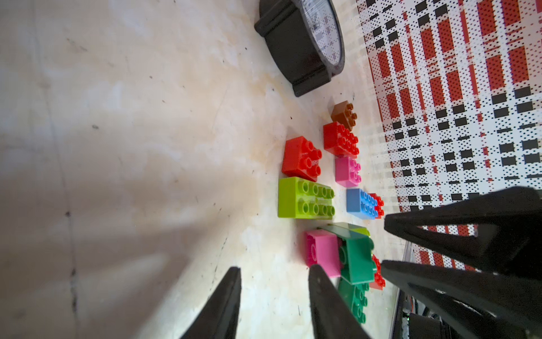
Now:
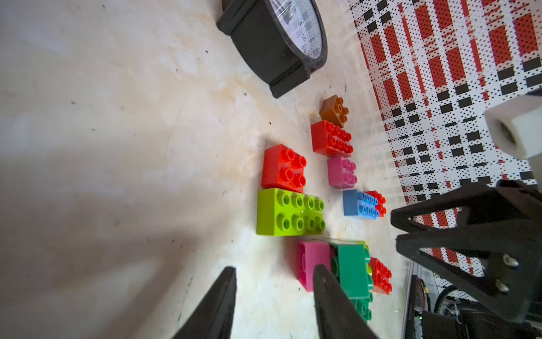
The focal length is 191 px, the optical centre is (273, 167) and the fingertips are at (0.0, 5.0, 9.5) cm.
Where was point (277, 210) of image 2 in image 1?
[298, 196]
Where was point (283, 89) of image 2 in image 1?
[304, 89]
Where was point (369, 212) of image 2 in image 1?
[369, 210]
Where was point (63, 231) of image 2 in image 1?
[139, 181]
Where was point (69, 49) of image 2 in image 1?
[150, 34]
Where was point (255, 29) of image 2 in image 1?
[288, 34]
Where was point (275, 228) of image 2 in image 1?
[296, 211]
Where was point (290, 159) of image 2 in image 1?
[309, 149]
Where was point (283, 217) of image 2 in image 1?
[303, 202]
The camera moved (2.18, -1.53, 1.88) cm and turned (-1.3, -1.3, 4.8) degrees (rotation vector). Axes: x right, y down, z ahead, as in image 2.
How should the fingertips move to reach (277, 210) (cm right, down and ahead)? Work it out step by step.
Match in image 1: (298, 196)
Lens distortion: small
Corrected for the turn = (298, 196) rotated by (1.3, 1.3, -4.8) degrees = (304, 189)
Disparity in x = 304 − 277 = 27 px
Pixels from centre = 304 − 273 = 31 px
Depth = (focal length × move right − pixels from centre × move ahead) ÷ disparity = (191 × 2.18 − 31 × 1.88) ÷ 27 = (416.38 − 58.28) ÷ 27 = 358.1 ÷ 27 = 13.3 cm
Right of the camera ≈ 0.3 cm
Down from the camera ≈ 2.8 cm
From the fingertips = (right, down, depth) − fingertips = (0.3, 2.8, 13.3) − (0.0, 5.0, 9.5) = (0.3, -2.2, 3.8) cm
Between the fingers? no
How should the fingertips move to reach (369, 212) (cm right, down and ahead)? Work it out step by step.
Match in image 1: (369, 210)
Lens distortion: small
Corrected for the turn = (369, 210) rotated by (1.3, 1.3, -4.8) degrees = (377, 198)
Disparity in y = 198 − 212 = -14 px
Pixels from centre = 198 − 167 = 31 px
Depth = (focal length × move down − pixels from centre × move ahead) ÷ disparity = (191 × (-1.53) − 31 × 1.88) ÷ (-14) = (-292.23 − 58.28) ÷ (-14) = -350.51 ÷ (-14) = 25.0 cm
Right of the camera ≈ 12.5 cm
Down from the camera ≈ 5.4 cm
From the fingertips = (right, down, depth) − fingertips = (12.5, 5.4, 25.0) − (0.0, 5.0, 9.5) = (12.5, 0.4, 15.5) cm
Between the fingers? no
